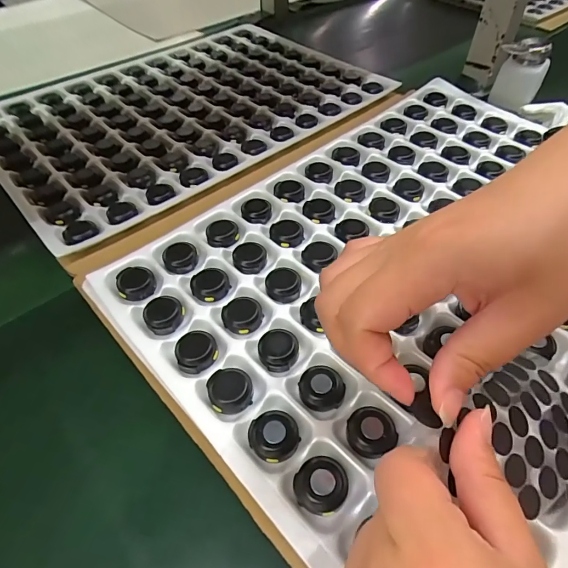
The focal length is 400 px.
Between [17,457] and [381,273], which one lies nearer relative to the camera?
[381,273]

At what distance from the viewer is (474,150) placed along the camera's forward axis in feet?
1.458

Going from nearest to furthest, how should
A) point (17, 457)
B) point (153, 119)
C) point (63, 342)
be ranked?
point (17, 457) < point (63, 342) < point (153, 119)

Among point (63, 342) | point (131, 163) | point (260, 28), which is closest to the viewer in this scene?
point (63, 342)

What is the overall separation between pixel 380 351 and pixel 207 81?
22.35 inches

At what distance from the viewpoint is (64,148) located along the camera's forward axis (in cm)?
48.0

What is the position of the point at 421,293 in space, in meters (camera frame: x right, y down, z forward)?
(0.052, 0.004, 0.150)

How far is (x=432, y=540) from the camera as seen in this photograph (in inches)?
4.63

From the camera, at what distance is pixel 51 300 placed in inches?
13.53

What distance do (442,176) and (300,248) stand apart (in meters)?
0.182

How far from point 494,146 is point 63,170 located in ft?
1.603

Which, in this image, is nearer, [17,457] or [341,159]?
[17,457]

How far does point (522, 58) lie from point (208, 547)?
0.603 m

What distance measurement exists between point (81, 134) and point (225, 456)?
0.451 metres

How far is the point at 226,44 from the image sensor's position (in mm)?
677

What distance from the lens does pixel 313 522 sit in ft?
0.724

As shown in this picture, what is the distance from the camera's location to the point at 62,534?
0.230m

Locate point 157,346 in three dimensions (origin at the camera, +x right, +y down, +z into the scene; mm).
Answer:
(-92, 45, 288)

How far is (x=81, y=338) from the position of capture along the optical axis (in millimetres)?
312

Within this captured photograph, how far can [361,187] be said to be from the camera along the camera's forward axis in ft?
1.316

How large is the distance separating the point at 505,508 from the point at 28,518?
253 millimetres

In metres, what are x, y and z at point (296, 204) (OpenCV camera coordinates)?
(0.013, -0.077, 0.388)
